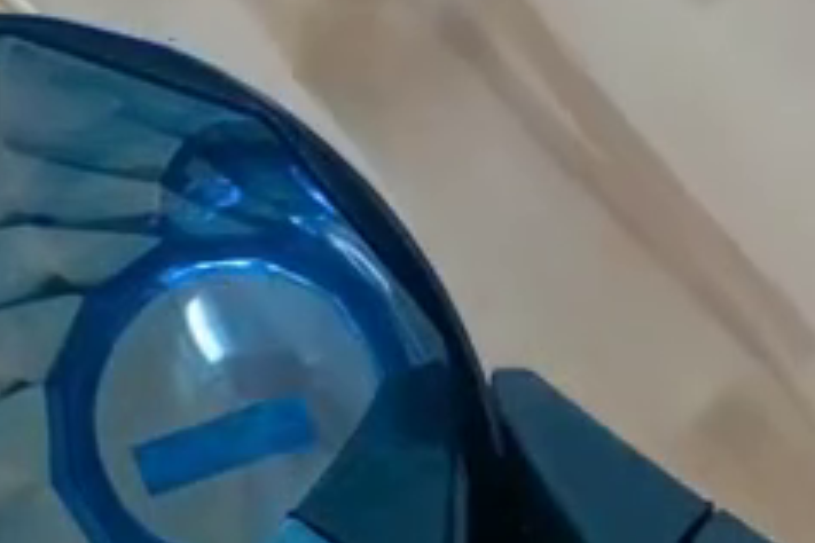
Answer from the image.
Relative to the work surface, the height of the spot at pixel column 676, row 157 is 0.0cm.
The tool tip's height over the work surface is 17.1cm.
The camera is 28.3cm above the work surface.
